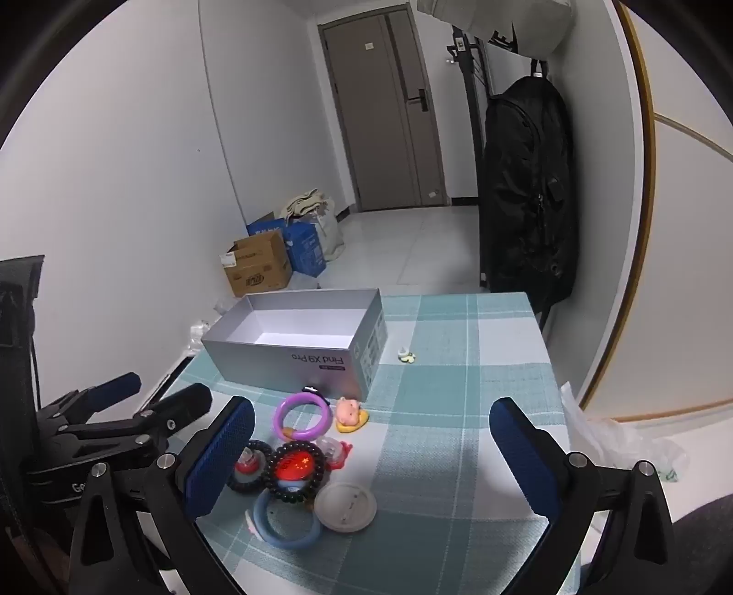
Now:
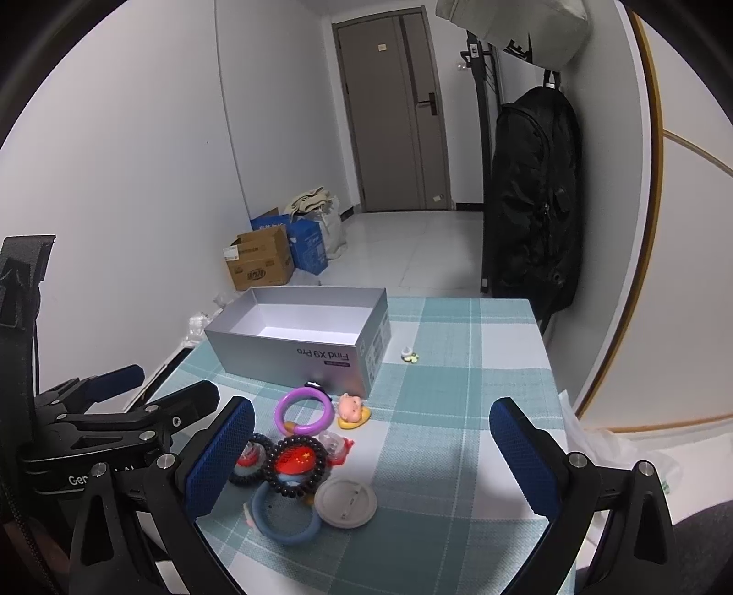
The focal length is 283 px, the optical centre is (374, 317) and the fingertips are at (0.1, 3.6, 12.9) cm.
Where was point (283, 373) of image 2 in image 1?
[281, 379]
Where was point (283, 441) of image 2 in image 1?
[282, 447]
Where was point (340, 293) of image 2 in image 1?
[334, 295]
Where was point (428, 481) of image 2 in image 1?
[427, 483]
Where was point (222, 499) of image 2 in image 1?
[223, 502]
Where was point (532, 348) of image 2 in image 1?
[530, 342]
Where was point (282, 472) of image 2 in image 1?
[282, 478]
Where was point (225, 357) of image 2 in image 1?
[223, 365]
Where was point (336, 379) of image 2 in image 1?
[333, 382]
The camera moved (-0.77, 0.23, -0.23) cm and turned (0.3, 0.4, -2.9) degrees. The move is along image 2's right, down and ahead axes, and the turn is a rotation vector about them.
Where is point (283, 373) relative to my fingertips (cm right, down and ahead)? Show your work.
Match in image 1: (281, 379)
Lens distortion: small
Corrected for the turn = (281, 379) rotated by (-0.3, -0.4, 2.9) degrees = (276, 376)
Shift in x = 276 - 283 = -7 px, too small to triangulate
Estimated depth ≈ 26.3 cm
Right of the camera ≈ -8.8 cm
Down from the camera ≈ 5.4 cm
From the fingertips = (right, down, depth) - fingertips = (-8.8, 5.4, 26.3) - (0.1, 3.6, 12.9) = (-8.9, 1.8, 13.4) cm
Is that point where the fingertips would close? no
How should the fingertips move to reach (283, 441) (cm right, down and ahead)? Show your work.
Match in image 1: (282, 447)
Lens distortion: too large to triangulate
Estimated depth ≈ 20.2 cm
Right of the camera ≈ -7.2 cm
Down from the camera ≈ 9.9 cm
From the fingertips = (right, down, depth) - fingertips = (-7.2, 9.9, 20.2) - (0.1, 3.6, 12.9) = (-7.3, 6.3, 7.3) cm
Is that point where the fingertips would close? no
